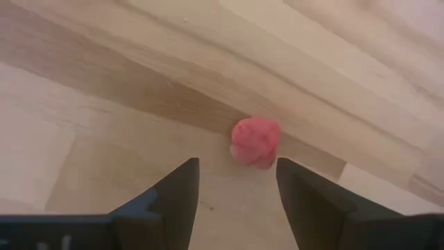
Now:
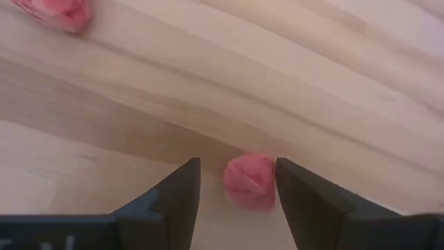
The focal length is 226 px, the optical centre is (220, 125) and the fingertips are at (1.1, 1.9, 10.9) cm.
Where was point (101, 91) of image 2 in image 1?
[115, 47]
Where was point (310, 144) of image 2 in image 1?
[309, 114]
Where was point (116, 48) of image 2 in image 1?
[131, 5]
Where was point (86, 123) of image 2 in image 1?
[100, 77]
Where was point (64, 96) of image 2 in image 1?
[80, 50]
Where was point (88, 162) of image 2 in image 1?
[103, 115]
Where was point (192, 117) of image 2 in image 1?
[200, 79]
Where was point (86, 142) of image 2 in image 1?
[100, 96]
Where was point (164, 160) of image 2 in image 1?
[173, 118]
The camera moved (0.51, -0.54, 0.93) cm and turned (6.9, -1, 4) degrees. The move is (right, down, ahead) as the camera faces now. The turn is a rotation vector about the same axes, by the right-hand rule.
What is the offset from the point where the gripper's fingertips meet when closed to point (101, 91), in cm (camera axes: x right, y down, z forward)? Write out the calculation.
In image 1: (115, 47)
Lens distortion: small
With the camera's turn undone = (115, 47) rotated by (-6.9, 1, -4) degrees = (119, 84)
Disparity in x = 119 - 101 = 18 px
Pixels from centre = 119 - 220 = -101 px
Depth = (focal length * move right - pixels from centre * move ahead) / disparity = (226 * 0.51 - (-101) * 0.93) / 18 = (115.26 - (-93.93)) / 18 = 209.19 / 18 = 11.6 cm
Right of the camera = (x - centre x) * depth / focal length = (101 - 220) * 11.6 / 226 = -6.1 cm
Down from the camera = (y - centre y) * depth / focal length = (91 - 125) * 11.6 / 226 = -1.7 cm
From the fingertips = (right, down, depth) - fingertips = (-6.1, -1.7, 11.6) - (1.1, 1.9, 10.9) = (-7.2, -3.6, 0.7) cm
Between the fingers? no
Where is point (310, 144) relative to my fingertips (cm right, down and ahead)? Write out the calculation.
In image 1: (309, 114)
Lens distortion: small
With the camera's turn undone = (309, 114) rotated by (-6.9, 1, -4) degrees = (314, 135)
Disparity in y = 135 - 144 = -9 px, too small to triangulate
Depth ~ 13.1 cm
Right of the camera = (x - centre x) * depth / focal length = (310 - 220) * 13.1 / 226 = 5.2 cm
Down from the camera = (y - centre y) * depth / focal length = (144 - 125) * 13.1 / 226 = 1.1 cm
From the fingertips = (right, down, depth) - fingertips = (5.2, 1.1, 13.1) - (1.1, 1.9, 10.9) = (4.1, -0.8, 2.2) cm
Between the fingers? no
